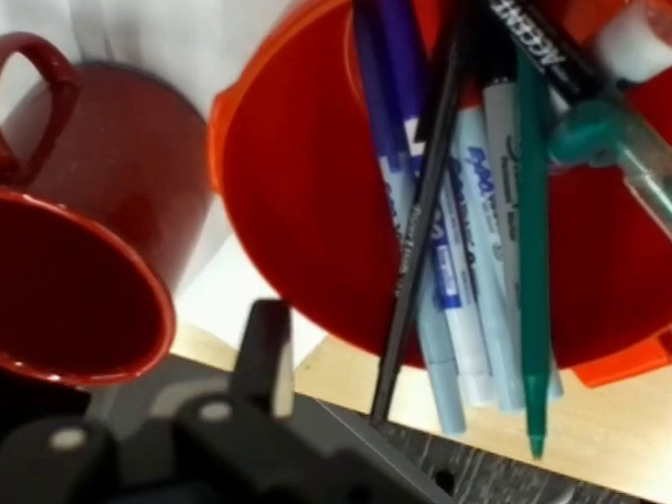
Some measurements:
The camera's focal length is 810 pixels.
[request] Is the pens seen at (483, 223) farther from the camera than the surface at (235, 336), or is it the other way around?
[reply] surface at (235, 336)
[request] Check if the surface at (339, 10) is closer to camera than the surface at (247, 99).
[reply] Nope
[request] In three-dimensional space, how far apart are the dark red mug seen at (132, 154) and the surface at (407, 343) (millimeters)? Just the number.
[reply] 109
